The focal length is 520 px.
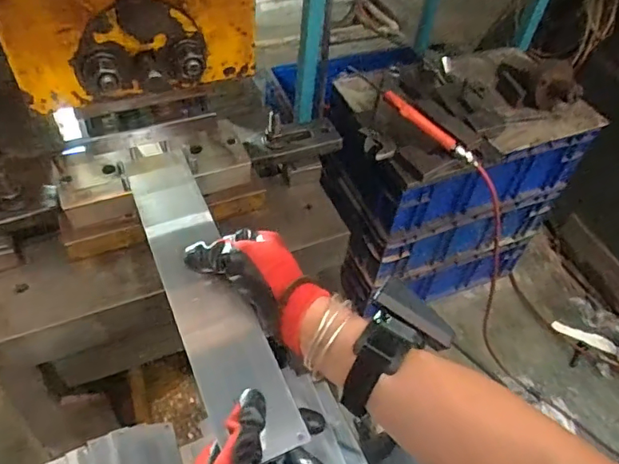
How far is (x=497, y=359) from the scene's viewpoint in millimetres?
1208

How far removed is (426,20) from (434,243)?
0.751 metres

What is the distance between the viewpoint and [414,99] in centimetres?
102.5

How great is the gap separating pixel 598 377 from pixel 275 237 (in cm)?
108.2

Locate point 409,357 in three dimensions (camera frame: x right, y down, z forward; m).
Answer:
(0.072, 0.090, 0.374)

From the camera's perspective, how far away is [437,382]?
0.353 meters

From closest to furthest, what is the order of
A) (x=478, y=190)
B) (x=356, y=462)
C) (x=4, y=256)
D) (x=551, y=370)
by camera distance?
(x=4, y=256) → (x=356, y=462) → (x=478, y=190) → (x=551, y=370)

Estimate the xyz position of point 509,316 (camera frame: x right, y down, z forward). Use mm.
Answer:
(525, 223, 1361)

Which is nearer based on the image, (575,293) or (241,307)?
(241,307)

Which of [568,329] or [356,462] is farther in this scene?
[568,329]

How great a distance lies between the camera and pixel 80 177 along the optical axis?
1.708 feet

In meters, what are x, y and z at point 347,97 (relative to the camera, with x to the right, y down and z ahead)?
(0.076, -0.265, 1.024)

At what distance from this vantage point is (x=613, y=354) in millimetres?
1244

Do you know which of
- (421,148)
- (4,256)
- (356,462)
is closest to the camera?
(4,256)

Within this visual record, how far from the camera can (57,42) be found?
1.127ft

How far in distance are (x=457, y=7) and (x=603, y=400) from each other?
4.385ft

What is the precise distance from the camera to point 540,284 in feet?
4.577

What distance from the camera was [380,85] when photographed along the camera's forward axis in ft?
3.408

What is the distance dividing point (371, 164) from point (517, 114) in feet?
1.165

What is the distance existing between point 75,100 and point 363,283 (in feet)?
2.902

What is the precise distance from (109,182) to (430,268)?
855mm

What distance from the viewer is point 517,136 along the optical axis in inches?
39.14

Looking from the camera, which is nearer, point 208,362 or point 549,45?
point 208,362
